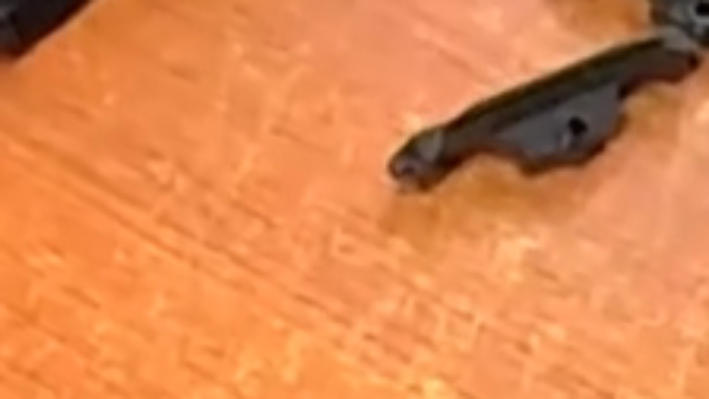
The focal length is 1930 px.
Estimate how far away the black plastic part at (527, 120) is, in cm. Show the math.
Endpoints: (392, 178), (701, 51)
Real span ≈ 8.1 cm
Apparent span = √((701 − 392)² + (178 − 51)²) = 334 px
Depth = focal length × real span / apparent span = 1930 × 8.1 / 334 = 46.8 cm
